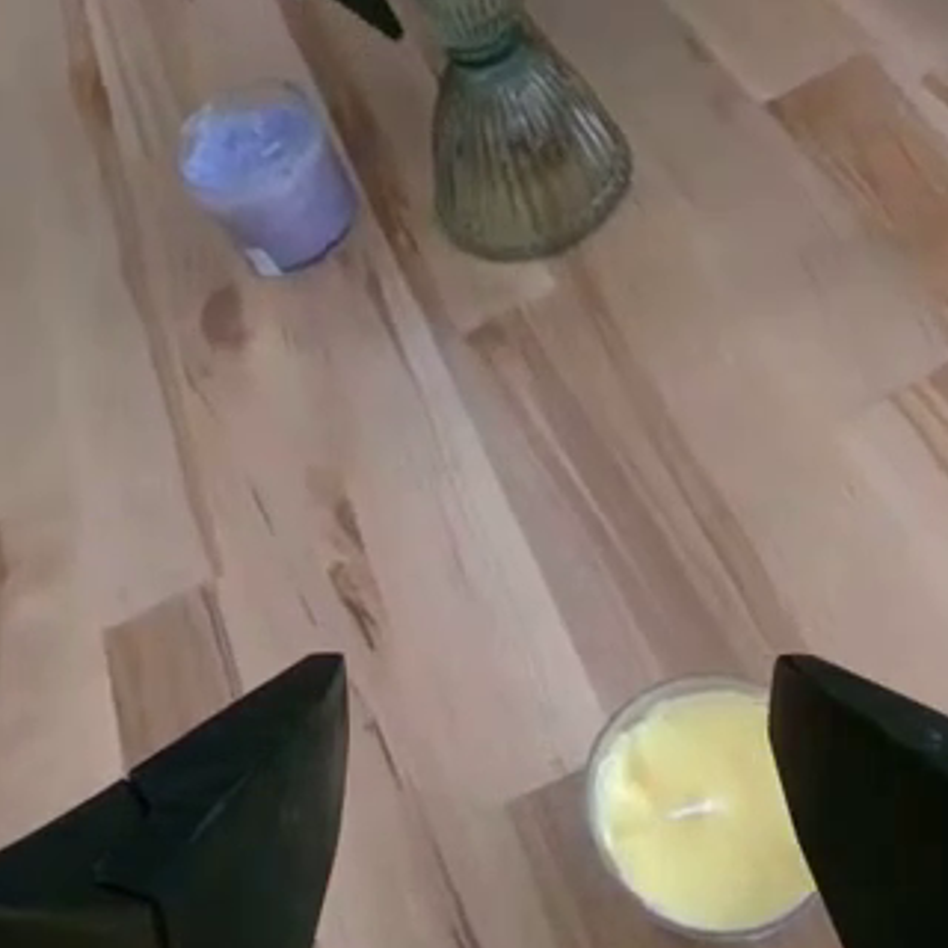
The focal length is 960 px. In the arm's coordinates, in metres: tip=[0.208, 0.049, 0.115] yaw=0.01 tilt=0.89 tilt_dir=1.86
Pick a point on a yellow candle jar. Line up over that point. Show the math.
Yellow candle jar: pixel (697, 807)
Where the gripper would land: (701, 839)
Error right in the picture: about 0.000 m
Error up in the picture: about 0.006 m
Picture right, in the arm's axes = (cos(yaw), sin(yaw)) = (cos(0.01), sin(0.01)) = (1.000, 0.010)
Picture up, in the arm's axes = (-sin(yaw), cos(yaw)) = (-0.010, 1.000)
Move = error right * picture right + error up * picture up = 0.000 * (1.000, 0.010) + 0.006 * (-0.010, 1.000) = (0.000, 0.006) m
Goal = tip + move = (0.208, 0.049) + (0.000, 0.006) = (0.208, 0.055) m
Length of the move = sqrt(0.000^2 + 0.006^2) = 0.006 m
Lined up to begin with (within 0.02 m)? 0.006 < 0.02, so yes
